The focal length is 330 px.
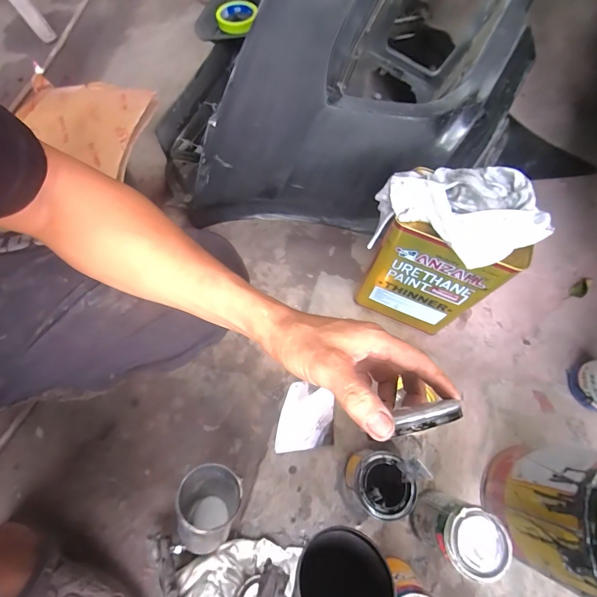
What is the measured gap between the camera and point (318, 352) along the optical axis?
256 millimetres

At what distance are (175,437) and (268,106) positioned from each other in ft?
1.79

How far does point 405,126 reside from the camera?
1.637 ft

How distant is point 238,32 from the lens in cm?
76.0

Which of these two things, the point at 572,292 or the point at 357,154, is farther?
the point at 572,292

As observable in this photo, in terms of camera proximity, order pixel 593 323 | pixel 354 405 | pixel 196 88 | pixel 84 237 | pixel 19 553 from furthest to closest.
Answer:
pixel 196 88 → pixel 593 323 → pixel 19 553 → pixel 84 237 → pixel 354 405

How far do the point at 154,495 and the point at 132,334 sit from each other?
32.2 cm

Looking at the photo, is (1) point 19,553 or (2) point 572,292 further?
(2) point 572,292

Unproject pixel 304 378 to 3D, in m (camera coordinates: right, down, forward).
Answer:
(0.005, 0.064, 0.265)

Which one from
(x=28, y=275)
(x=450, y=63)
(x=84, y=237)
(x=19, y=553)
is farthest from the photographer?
(x=450, y=63)

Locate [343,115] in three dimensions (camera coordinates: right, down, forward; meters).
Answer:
(0.065, -0.265, 0.483)

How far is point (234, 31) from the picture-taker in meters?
0.76

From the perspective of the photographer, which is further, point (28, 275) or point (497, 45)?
point (497, 45)

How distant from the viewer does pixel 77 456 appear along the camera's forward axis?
0.56 meters

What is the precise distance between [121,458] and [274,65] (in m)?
0.66

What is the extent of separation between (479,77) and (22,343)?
0.68 m

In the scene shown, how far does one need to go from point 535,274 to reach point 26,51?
1561 millimetres

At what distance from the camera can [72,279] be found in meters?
0.34

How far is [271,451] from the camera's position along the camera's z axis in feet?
1.75

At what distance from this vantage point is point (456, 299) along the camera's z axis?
1.576 feet

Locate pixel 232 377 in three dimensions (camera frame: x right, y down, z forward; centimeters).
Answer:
(-11.9, 14.0, 59.4)

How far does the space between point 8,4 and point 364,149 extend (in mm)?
1216

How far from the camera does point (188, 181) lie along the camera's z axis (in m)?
0.69
